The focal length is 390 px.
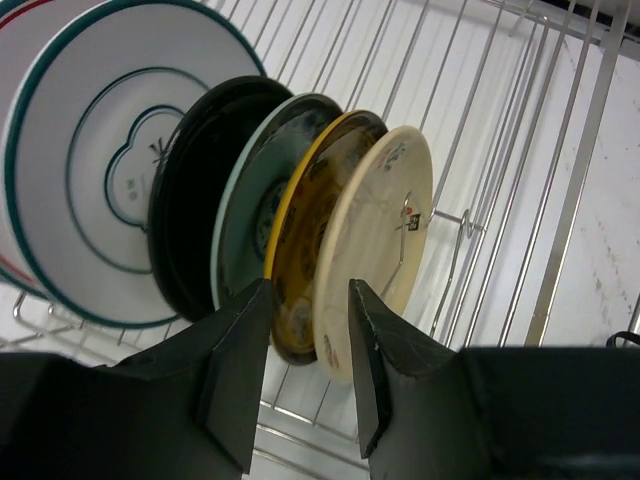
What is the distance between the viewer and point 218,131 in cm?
18.7

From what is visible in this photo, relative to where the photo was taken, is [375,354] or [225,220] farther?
[225,220]

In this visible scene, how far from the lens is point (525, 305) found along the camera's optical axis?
0.969ft

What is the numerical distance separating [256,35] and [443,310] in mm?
281

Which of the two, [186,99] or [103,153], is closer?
[103,153]

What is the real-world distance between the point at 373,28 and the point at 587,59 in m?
0.187

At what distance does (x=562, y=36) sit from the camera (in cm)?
33.3

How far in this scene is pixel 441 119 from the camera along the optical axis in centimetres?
32.5

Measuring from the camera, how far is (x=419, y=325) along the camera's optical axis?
29.3 centimetres

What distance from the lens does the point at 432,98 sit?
327 mm

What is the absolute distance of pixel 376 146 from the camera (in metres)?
0.178

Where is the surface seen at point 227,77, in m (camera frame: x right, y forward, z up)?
(-0.057, 0.232, 0.100)

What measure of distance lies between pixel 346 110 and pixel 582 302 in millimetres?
239

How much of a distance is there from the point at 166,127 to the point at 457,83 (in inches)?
9.61

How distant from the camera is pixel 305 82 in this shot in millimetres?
332

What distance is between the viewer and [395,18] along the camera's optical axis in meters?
0.343

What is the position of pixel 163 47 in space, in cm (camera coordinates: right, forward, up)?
(-7.9, 19.2, 9.8)

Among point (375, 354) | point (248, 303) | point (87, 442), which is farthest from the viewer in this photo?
point (248, 303)

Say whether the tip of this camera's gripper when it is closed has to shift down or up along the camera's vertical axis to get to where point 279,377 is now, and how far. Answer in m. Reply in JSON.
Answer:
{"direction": "down", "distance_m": 0.081}

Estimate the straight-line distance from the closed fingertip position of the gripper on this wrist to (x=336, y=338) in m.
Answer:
0.055

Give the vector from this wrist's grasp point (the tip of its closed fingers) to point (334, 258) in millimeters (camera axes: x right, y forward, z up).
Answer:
(11, 18, 11)

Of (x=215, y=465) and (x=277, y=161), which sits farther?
(x=277, y=161)

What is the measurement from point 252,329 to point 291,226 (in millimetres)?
77

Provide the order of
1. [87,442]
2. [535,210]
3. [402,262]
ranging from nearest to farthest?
[87,442] < [402,262] < [535,210]

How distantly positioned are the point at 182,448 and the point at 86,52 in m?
0.165

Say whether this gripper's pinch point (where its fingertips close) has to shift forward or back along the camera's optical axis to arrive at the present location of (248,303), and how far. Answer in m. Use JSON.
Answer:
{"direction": "back", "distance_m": 0.034}

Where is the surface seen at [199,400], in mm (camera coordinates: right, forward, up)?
(-21, 66, -26)
